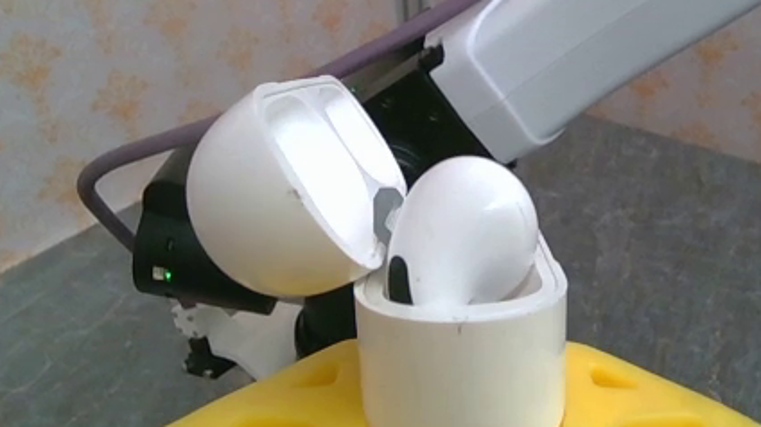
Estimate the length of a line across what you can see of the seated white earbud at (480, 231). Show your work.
True span ≈ 1.5 cm
Edges: (392, 231), (537, 231)
Span in pixels = 537 - 392 = 145 px
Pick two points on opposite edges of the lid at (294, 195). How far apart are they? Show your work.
True span ≈ 1.9 cm
Edges: (245, 97), (338, 283)
Span in pixels = √((338 - 245)² + (283 - 97)²) = 208 px
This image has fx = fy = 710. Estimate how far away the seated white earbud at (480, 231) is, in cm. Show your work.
Depth = focal length · true span / span in pixels = 710 · 1.5 / 145 = 7.3 cm
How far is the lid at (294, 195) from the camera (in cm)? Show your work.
Depth = focal length · true span / span in pixels = 710 · 1.9 / 208 = 6.5 cm
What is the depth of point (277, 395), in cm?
7.3
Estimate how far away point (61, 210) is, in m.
0.668
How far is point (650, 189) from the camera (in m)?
0.686
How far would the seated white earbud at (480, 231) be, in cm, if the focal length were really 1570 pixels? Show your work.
Depth = focal length · true span / span in pixels = 1570 · 1.5 / 145 = 16.2 cm
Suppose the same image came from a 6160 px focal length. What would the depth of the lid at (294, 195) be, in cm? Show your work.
Depth = focal length · true span / span in pixels = 6160 · 1.9 / 208 = 56.3 cm
